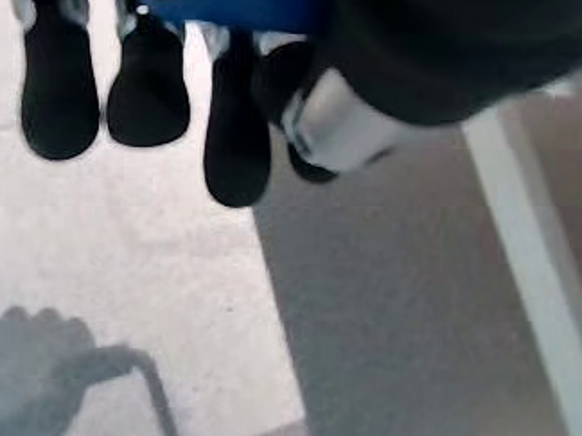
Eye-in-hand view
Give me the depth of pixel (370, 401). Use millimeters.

~519 millimeters.

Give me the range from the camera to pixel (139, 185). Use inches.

~17.7 inches.

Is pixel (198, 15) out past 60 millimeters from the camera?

Yes.

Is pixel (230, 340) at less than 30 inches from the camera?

Yes.

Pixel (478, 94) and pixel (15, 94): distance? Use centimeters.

~41.7 centimeters.

